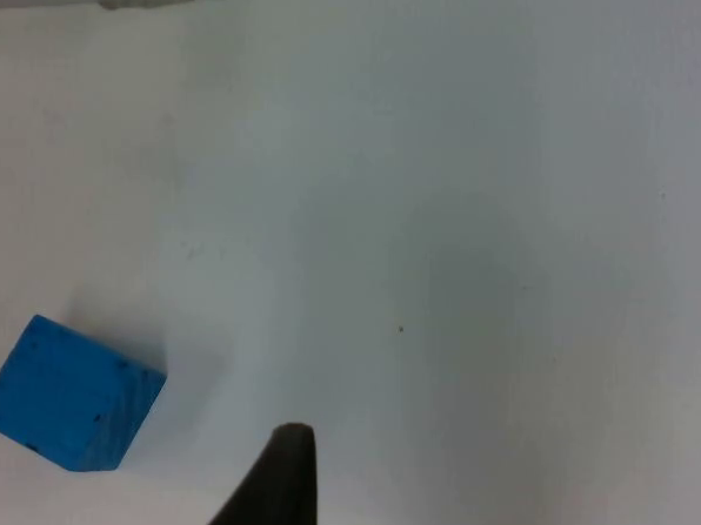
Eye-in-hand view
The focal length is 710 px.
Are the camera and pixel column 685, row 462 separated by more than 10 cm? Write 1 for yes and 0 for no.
1

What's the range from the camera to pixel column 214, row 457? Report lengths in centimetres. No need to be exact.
Close to 34 cm.

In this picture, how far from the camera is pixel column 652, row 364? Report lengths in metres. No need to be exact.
Pixel column 652, row 364 sits about 0.34 m away.

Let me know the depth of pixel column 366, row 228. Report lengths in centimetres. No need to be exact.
Close to 36 cm.

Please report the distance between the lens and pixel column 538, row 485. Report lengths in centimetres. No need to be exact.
Around 33 cm.

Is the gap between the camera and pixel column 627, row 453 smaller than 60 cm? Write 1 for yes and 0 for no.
1

